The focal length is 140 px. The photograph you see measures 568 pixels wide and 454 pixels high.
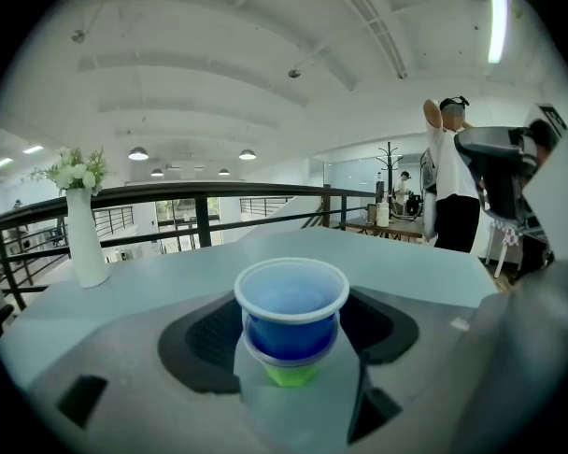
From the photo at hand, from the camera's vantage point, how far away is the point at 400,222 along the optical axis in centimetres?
95.9

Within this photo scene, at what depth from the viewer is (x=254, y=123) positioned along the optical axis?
363.5 cm

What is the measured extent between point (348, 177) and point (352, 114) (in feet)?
7.925

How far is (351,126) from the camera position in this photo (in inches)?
100.21

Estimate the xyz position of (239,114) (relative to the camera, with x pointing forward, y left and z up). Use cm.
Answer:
(320.7, 127.1, 315.8)

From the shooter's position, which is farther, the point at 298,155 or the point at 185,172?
the point at 185,172

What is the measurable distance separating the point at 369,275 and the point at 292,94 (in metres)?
4.106

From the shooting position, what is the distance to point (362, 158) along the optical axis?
4.075 meters

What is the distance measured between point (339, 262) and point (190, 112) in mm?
4619

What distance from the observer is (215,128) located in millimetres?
3569

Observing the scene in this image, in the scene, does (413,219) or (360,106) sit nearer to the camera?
(413,219)

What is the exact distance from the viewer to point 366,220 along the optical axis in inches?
39.85

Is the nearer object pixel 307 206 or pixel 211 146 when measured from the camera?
pixel 307 206

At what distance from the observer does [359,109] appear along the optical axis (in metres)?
2.291

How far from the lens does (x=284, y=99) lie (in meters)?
2.823

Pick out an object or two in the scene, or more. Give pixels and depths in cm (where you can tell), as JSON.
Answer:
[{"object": "person", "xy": [452, 187]}, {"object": "black railing", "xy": [200, 196], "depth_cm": 62.2}]

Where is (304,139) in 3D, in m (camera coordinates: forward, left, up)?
(3.603, -0.570, 2.509)

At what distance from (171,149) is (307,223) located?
5.412m
